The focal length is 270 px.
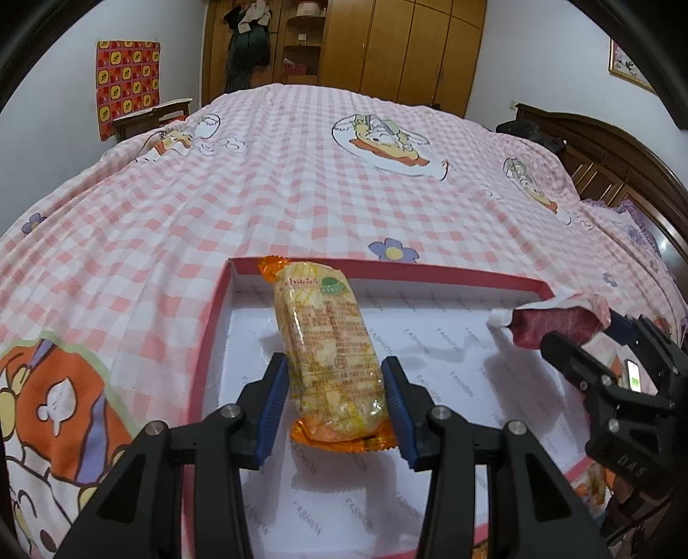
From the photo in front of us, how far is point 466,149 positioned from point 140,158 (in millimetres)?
838

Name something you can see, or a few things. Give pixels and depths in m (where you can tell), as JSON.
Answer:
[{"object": "yellow cracker packet", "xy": [327, 340], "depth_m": 0.108}, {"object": "shallow red box", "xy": [210, 336], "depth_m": 0.128}, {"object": "bed", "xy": [301, 181], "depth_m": 0.324}, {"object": "dark headboard", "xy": [611, 146]}]

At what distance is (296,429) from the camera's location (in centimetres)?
9.5

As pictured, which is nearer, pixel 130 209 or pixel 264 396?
pixel 264 396

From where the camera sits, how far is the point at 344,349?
0.352 feet

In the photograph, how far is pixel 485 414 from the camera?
0.141m

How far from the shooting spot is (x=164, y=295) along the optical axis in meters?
0.155

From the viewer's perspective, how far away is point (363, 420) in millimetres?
95

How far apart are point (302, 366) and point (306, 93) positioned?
83.7 centimetres

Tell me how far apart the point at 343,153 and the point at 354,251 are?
0.307m

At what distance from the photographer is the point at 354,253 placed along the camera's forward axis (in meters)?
0.233

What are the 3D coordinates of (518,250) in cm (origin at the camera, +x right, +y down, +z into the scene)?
(27.4, -6.5, 31.5)

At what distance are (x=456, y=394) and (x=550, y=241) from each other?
44.8 centimetres

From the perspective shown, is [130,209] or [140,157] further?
[140,157]

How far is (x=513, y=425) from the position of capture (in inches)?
2.38

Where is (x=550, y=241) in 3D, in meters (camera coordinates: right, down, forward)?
(0.432, -0.105, 0.382)

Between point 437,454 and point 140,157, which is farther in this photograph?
point 140,157

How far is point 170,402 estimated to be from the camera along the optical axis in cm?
11.7
